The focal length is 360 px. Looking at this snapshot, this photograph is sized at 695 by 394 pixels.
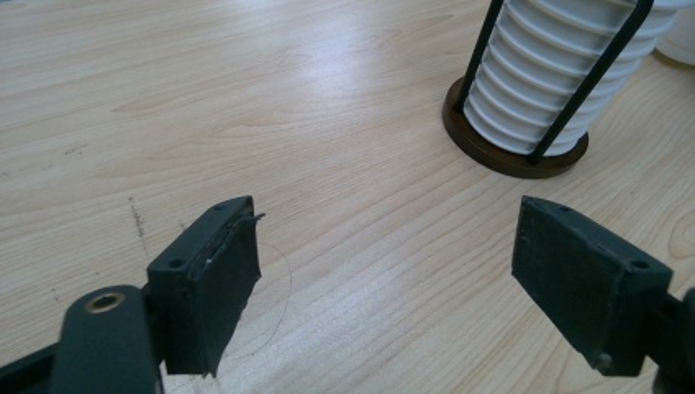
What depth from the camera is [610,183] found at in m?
0.248

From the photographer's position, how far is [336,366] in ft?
0.535

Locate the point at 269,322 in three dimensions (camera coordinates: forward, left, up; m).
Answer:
(0.172, 0.038, -0.061)

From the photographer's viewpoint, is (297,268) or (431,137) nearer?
(297,268)

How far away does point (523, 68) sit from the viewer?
202mm

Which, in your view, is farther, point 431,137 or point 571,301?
point 431,137

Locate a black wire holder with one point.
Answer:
(571, 105)

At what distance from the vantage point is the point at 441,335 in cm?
17.6

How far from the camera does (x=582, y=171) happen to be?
25.2 centimetres

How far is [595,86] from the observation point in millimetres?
193

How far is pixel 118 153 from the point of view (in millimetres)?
223

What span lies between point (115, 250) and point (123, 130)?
9.1 cm

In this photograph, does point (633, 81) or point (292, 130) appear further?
point (633, 81)

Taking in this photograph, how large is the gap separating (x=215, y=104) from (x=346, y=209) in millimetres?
128

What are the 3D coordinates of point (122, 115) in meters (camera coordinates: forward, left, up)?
(0.242, 0.155, 0.056)

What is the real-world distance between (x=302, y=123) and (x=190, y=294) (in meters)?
0.201

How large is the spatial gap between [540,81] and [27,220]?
29.3 cm

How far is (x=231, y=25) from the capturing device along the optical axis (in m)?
0.320
